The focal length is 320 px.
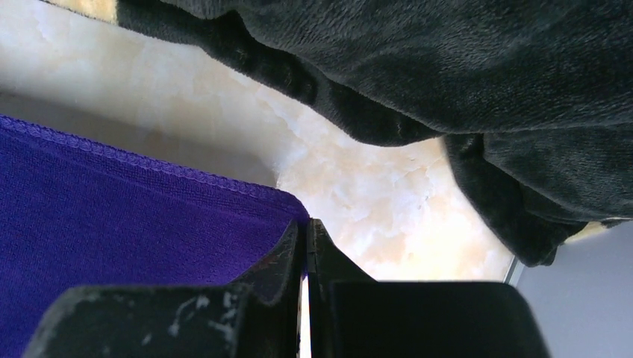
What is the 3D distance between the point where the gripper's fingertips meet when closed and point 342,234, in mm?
84

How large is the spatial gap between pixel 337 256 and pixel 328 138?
0.13 meters

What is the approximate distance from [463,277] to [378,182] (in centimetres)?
11.8

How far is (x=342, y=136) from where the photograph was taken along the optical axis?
216mm

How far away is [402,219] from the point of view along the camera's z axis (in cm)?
24.1

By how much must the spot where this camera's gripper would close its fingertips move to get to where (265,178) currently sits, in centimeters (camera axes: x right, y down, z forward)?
(-2.9, -2.2, 5.7)

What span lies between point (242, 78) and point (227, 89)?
0.037 ft

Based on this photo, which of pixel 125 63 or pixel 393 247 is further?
pixel 393 247

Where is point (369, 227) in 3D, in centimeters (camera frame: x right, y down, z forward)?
(3.8, 3.4, 23.4)

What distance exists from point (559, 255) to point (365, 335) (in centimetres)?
39.1

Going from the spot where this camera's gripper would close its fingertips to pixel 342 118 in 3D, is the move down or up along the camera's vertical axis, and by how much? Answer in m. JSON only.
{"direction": "up", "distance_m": 0.058}

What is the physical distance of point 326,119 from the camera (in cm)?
21.1

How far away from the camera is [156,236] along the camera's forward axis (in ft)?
0.56

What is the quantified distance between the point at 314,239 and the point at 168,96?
0.13 meters

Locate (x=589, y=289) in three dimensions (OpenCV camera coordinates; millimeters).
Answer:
(254, 100, 297)

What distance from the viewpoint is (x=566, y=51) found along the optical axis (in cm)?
9.4

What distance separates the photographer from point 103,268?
17.4 centimetres

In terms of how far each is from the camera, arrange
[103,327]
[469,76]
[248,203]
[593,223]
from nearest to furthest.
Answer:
[103,327] < [469,76] < [248,203] < [593,223]

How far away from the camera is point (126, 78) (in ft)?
0.57

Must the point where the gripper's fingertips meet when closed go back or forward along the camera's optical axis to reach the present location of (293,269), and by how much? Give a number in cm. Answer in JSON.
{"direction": "back", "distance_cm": 6.0}

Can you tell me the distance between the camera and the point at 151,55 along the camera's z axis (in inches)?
6.92

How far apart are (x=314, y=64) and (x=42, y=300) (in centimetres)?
19.0

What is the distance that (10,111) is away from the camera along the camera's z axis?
0.532 feet

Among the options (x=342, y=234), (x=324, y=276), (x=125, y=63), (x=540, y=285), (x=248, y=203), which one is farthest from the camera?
(x=540, y=285)

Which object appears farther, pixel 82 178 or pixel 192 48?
pixel 192 48

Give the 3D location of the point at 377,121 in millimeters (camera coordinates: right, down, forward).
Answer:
(37, -36, 196)

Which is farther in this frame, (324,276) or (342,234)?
(342,234)
